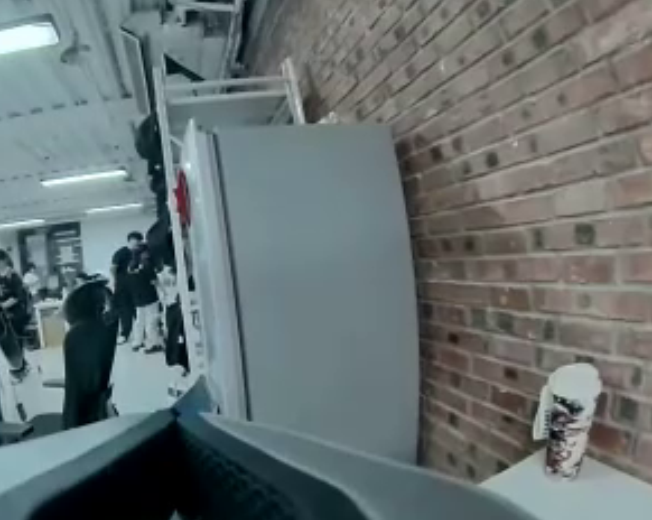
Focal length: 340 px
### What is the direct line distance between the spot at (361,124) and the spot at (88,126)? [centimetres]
318.8

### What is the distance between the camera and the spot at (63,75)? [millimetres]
1901

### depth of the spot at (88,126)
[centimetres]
269.6

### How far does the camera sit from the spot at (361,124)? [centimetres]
88.7

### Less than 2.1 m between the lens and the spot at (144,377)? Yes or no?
no

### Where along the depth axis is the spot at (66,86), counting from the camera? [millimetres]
2034

